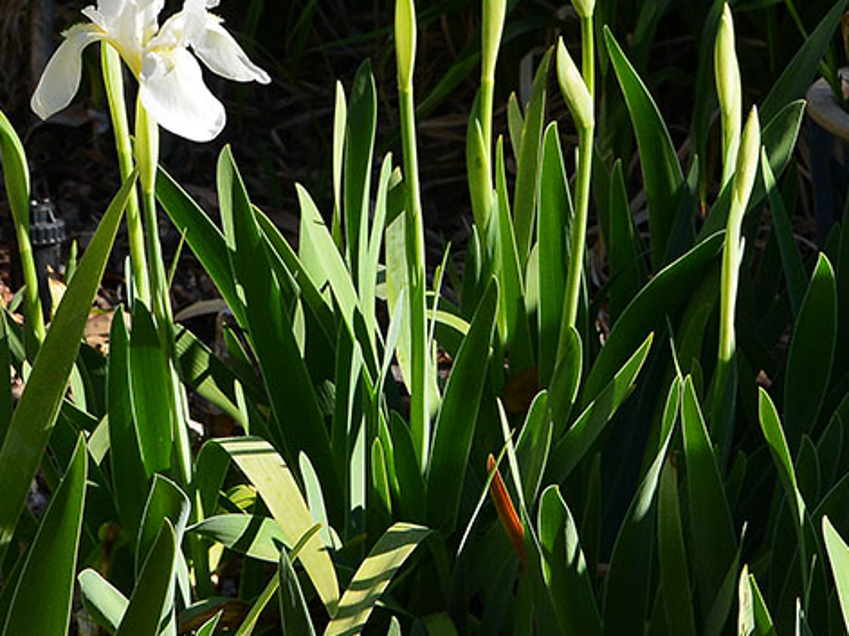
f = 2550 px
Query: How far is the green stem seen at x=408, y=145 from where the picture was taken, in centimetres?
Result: 146.4 cm from the camera.
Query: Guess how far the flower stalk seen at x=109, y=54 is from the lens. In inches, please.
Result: It's roughly 54.3 in from the lens.
